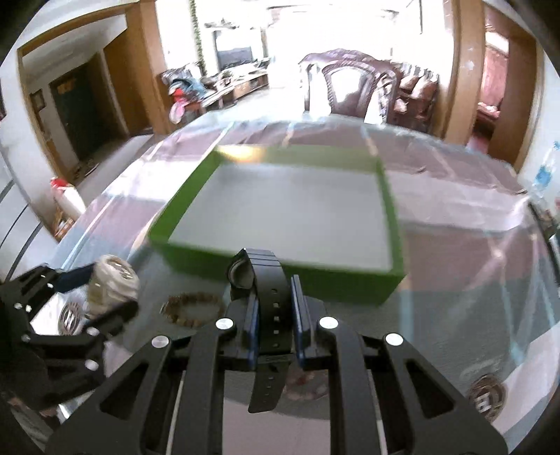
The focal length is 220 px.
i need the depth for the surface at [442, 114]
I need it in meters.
1.414 m
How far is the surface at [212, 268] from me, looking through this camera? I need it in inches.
8.8 in
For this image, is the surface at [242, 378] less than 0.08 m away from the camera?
No
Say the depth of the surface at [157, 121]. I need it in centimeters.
265.5 cm
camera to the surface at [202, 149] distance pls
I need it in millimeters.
508 mm
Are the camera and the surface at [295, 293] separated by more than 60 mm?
Yes
